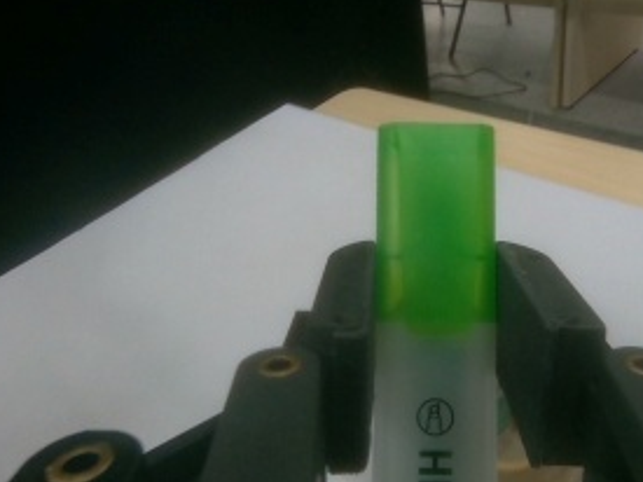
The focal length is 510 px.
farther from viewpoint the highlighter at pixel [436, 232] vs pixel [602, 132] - Pixel [602, 132]
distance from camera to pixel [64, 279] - 43.1 centimetres
